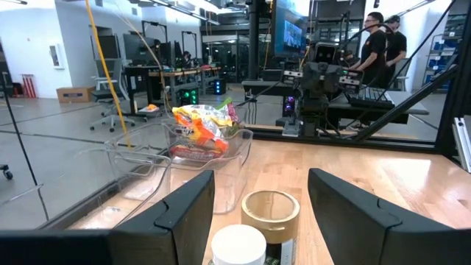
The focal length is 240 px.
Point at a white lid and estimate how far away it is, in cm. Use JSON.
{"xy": [239, 243], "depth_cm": 19.0}
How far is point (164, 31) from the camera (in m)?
4.904
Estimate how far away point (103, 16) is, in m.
5.127
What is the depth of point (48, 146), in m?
3.153
